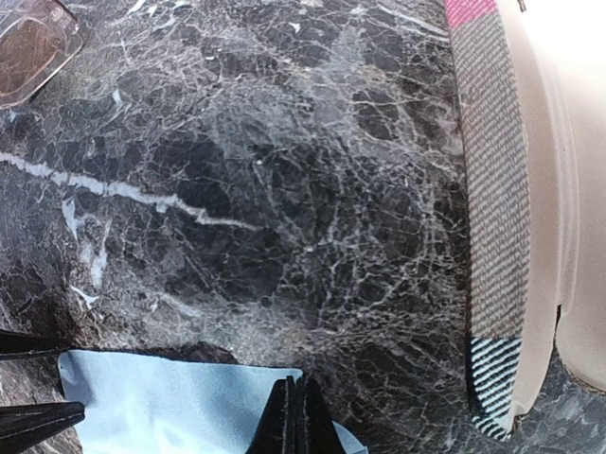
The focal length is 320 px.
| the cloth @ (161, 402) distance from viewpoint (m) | 0.103 |
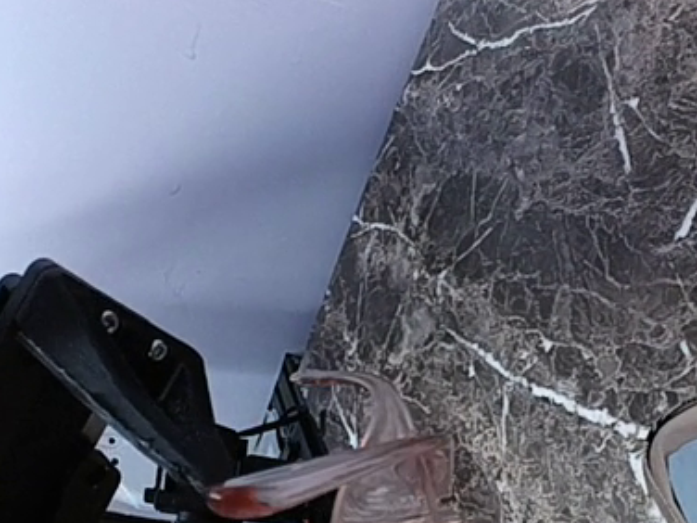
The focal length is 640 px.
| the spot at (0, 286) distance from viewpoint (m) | 0.180 |
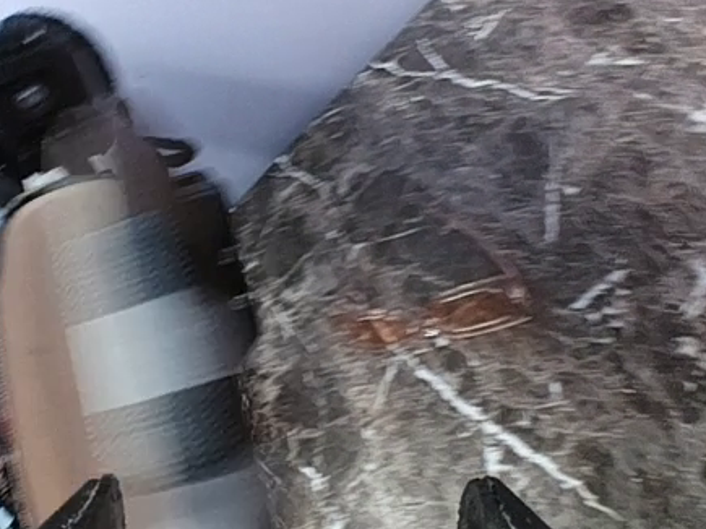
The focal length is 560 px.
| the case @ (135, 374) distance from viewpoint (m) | 0.143 |
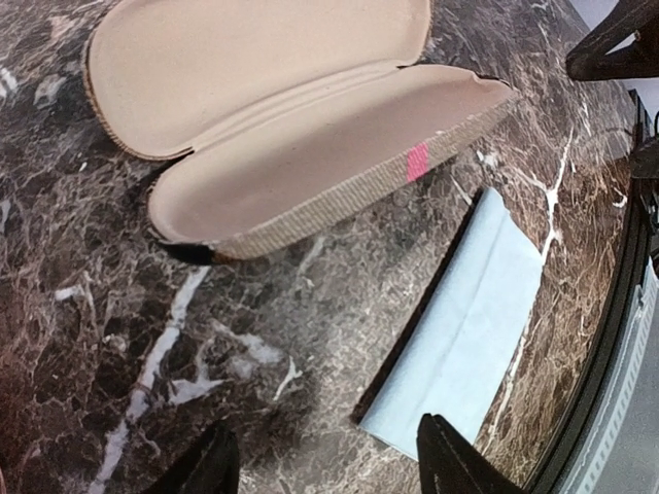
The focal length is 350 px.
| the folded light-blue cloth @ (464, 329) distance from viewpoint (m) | 0.156 |
